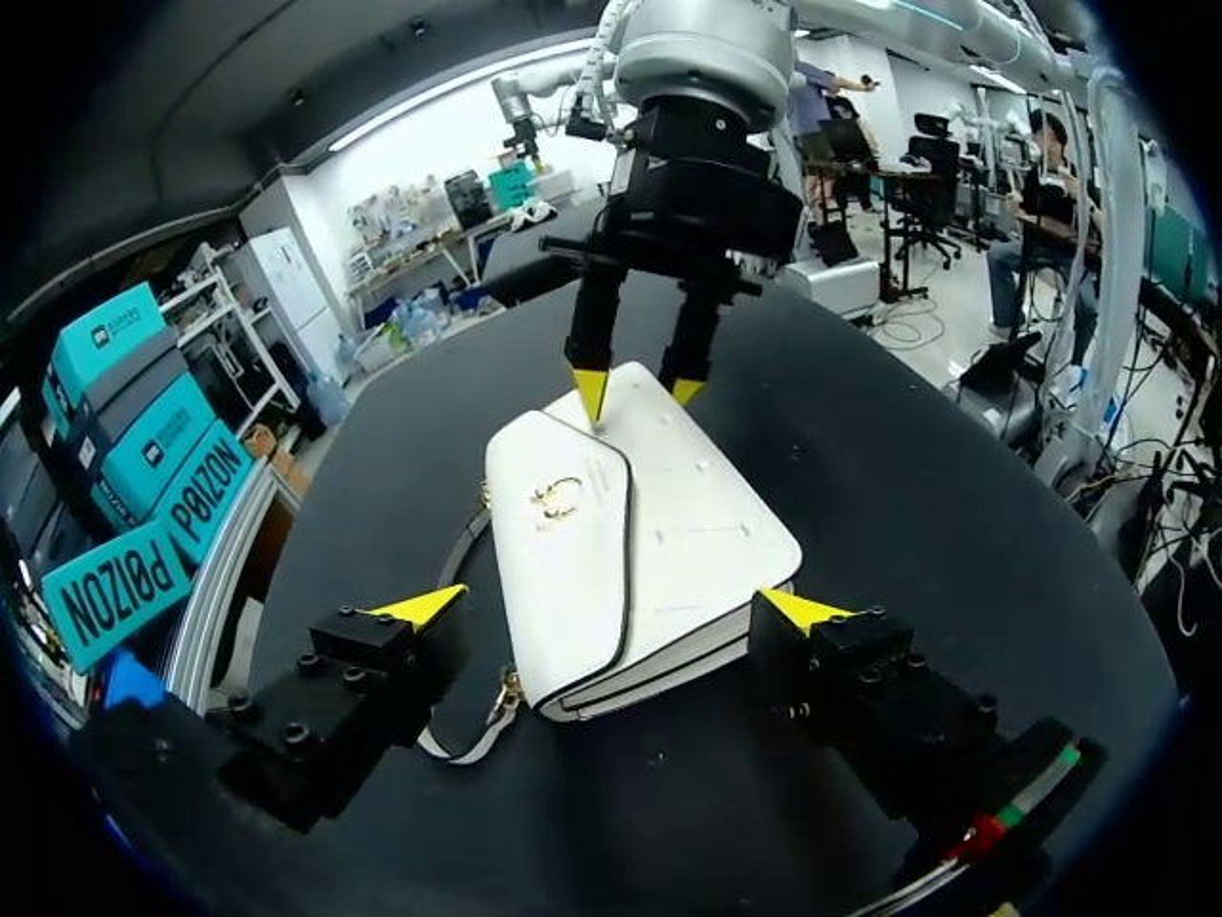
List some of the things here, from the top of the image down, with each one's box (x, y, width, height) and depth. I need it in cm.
black desk: [819, 162, 120, 142]; 142.0 cm
water bottle: [414, 287, 37, 44]; 363.1 cm
water bottle: [401, 306, 40, 44]; 341.4 cm
white leather handbag: [422, 363, 380, 401]; 16.8 cm
water bottle: [307, 374, 42, 54]; 289.7 cm

